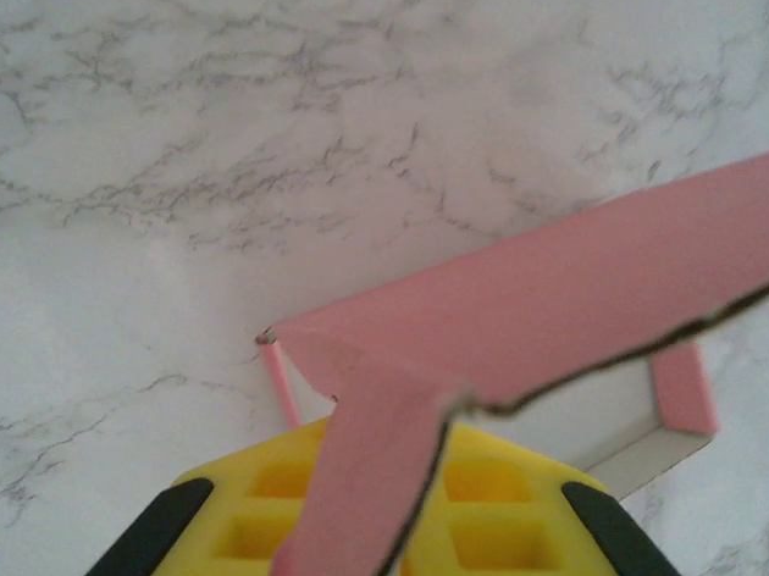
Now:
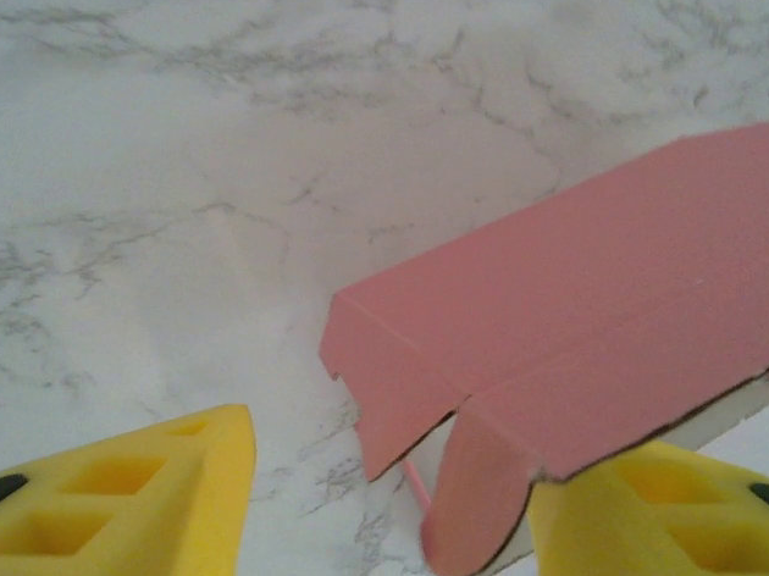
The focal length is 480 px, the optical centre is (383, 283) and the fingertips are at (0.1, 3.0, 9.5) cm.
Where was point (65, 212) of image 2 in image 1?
out of view
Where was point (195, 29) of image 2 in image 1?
[106, 163]
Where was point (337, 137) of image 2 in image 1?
[294, 273]
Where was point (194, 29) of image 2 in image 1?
[105, 163]
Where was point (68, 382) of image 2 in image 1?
out of view
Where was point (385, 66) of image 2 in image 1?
[337, 180]
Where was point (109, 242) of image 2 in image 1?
[41, 448]
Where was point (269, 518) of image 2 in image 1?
out of view
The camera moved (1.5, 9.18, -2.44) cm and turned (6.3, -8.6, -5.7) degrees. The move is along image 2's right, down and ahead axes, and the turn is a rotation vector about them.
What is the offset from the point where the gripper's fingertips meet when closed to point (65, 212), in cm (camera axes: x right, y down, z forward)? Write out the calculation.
Same point in image 1: out of view, so can't triangulate
Estimated depth ≈ 21.8 cm
Right of the camera ≈ -14.6 cm
Down from the camera ≈ -3.2 cm
Offset = (right, down, depth) − fingertips = (-14.6, -3.2, 21.8) − (0.1, 3.0, 9.5) = (-14.7, -6.2, 12.3) cm
Between the fingers? no
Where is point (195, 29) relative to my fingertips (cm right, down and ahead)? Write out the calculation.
Same point in image 1: (106, 163)
Lens distortion: small
Without the rotation = (106, 163) rotated by (-6.3, 8.6, 5.7) degrees = (209, 203)
Shift in y = 203 − 29 = 174 px
Pixels from centre = 203 − 283 = -80 px
Depth = (focal length × move down − pixels from centre × move ahead) ÷ shift = (480 × 9.18 − (-80) × (-2.44)) ÷ 174 = (4406.4 − 195.2) ÷ 174 = 4211.2 ÷ 174 = 24.2 cm
Right of the camera ≈ -9.6 cm
Down from the camera ≈ -12.9 cm
Offset = (right, down, depth) − fingertips = (-9.6, -12.9, 24.2) − (0.1, 3.0, 9.5) = (-9.7, -15.9, 14.7) cm
Between the fingers? no
